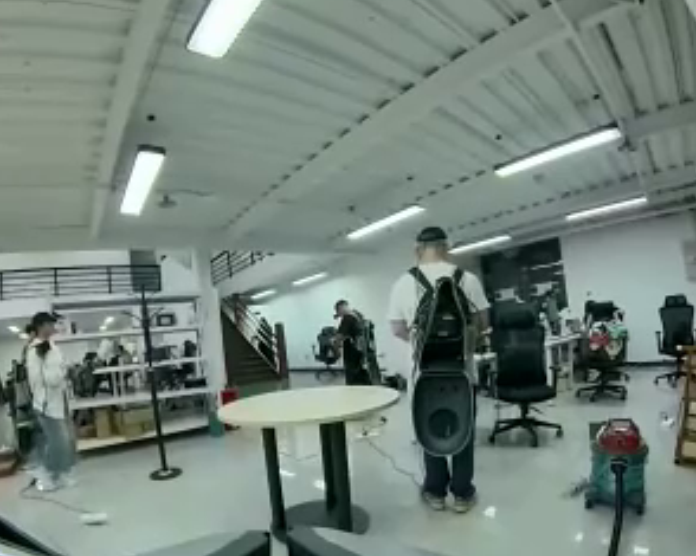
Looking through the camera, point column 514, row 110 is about 10.9 feet away.
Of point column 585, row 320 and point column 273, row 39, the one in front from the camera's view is point column 273, row 39.
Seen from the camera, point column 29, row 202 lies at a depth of 9.5 feet.
